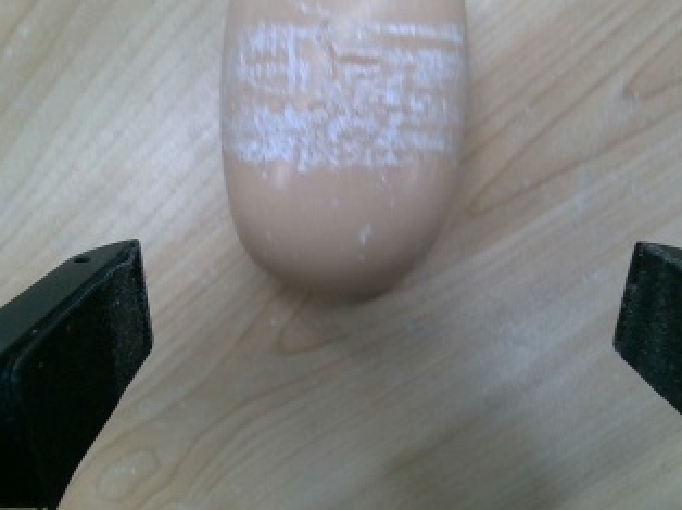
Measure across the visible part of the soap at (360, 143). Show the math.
Real span ≈ 5.4 cm
Opposite edges: (222, 143), (461, 143)
Span in the image = 461 − 222 = 239 px
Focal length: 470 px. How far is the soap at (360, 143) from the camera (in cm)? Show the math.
Depth = focal length × real span / span in the image = 470 × 5.4 / 239 = 10.6 cm
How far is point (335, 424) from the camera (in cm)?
14.2
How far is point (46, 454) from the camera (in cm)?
6.3
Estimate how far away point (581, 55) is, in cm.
12.1
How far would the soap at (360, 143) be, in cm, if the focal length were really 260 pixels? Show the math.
Depth = focal length × real span / span in the image = 260 × 5.4 / 239 = 5.9 cm
